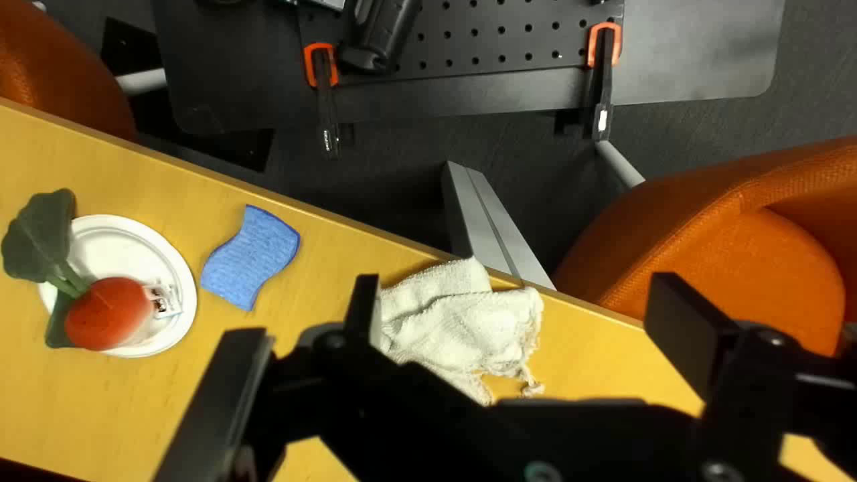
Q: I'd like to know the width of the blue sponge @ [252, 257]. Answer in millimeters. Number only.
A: 61
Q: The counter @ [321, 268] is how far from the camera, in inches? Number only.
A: 21.8
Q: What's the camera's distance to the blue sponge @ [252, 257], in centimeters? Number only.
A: 53.6
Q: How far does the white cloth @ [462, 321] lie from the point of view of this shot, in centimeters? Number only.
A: 54.0
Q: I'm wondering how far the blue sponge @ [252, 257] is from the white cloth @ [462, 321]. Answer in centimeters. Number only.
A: 24.0
